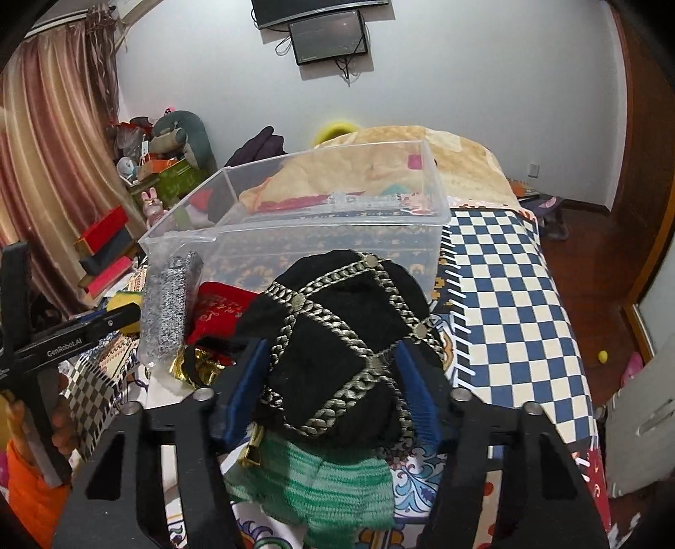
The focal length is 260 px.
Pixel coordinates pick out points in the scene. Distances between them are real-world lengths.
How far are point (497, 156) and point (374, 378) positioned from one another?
67.90 inches

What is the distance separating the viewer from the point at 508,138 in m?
1.131

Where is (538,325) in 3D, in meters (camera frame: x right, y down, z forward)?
(0.147, 0.032, 0.139)

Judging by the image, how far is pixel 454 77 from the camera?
98.4 centimetres

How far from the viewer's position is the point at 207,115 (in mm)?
1372

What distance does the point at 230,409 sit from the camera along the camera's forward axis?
0.226 ft

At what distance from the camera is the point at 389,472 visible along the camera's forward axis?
9.2cm

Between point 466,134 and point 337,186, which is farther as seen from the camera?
point 466,134

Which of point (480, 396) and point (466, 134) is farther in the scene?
point (466, 134)

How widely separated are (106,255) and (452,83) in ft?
6.337

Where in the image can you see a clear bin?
[337,202]

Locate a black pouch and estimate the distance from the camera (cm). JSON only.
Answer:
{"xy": [337, 338], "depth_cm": 11.3}

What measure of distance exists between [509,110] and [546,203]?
60.3 centimetres

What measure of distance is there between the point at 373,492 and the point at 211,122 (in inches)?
76.59

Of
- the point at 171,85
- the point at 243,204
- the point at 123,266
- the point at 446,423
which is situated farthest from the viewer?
the point at 171,85

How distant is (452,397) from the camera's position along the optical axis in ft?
0.230

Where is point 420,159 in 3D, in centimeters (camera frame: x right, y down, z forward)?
(9.5, -12.5, 24.0)

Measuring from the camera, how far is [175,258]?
6.09 inches

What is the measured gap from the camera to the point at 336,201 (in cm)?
29.8
